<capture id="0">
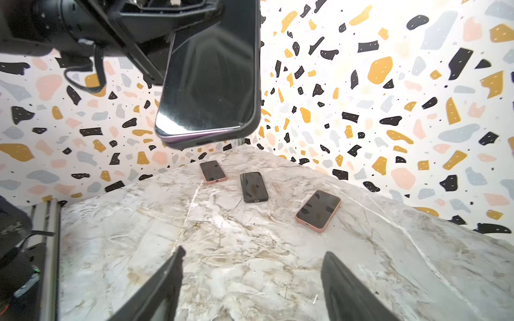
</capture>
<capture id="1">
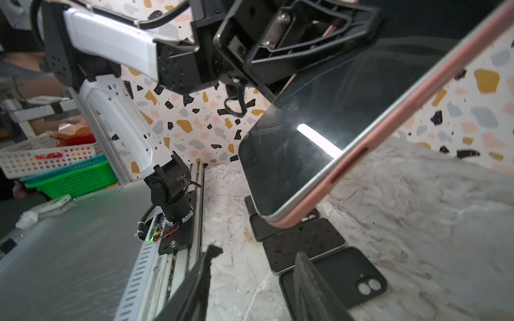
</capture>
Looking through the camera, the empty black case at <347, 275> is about 0.286m away.
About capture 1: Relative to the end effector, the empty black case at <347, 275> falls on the right.
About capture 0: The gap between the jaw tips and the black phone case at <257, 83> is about 0.098m.
